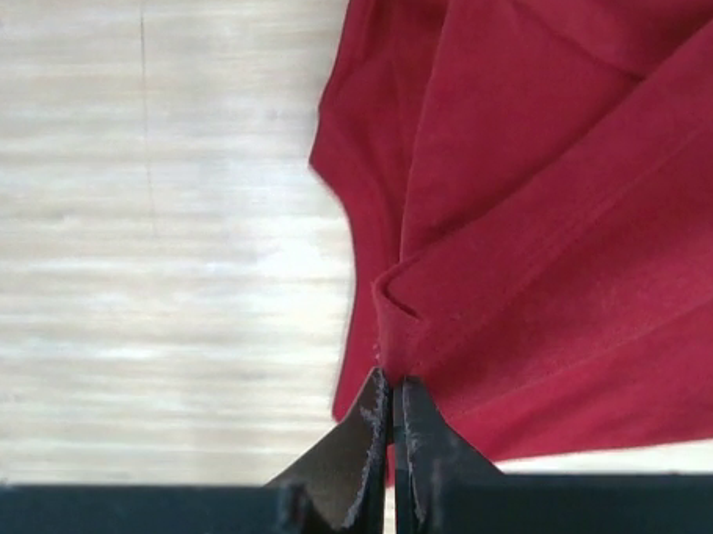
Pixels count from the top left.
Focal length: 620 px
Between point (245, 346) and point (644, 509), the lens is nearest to point (644, 509).
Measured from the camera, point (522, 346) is 10.3 inches away.
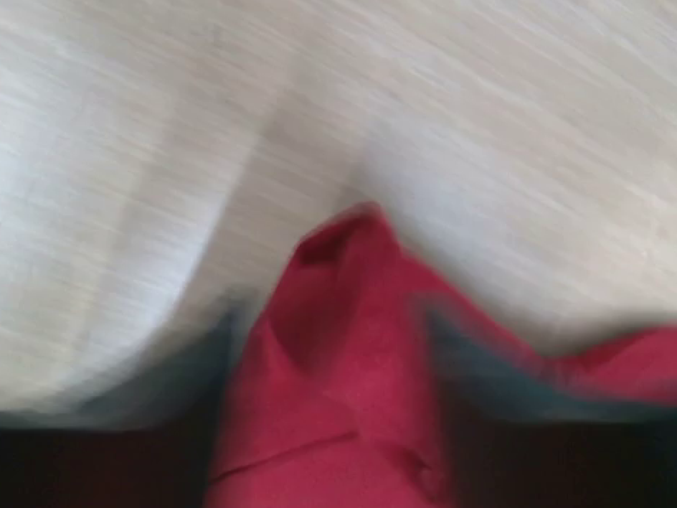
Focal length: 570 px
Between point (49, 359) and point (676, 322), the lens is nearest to point (49, 359).
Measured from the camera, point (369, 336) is 11.9 inches away.
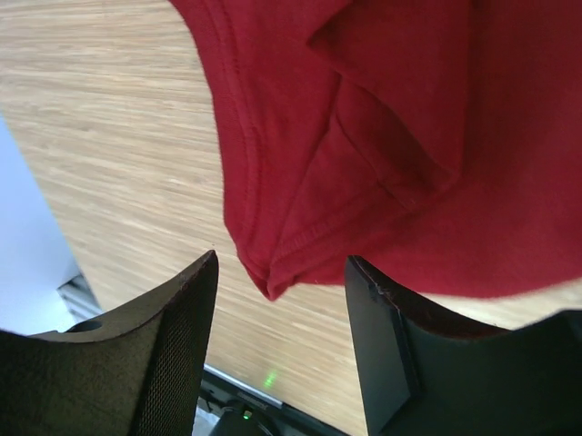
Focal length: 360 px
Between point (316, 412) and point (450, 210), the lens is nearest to point (450, 210).
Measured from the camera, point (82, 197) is 12.2 inches away.
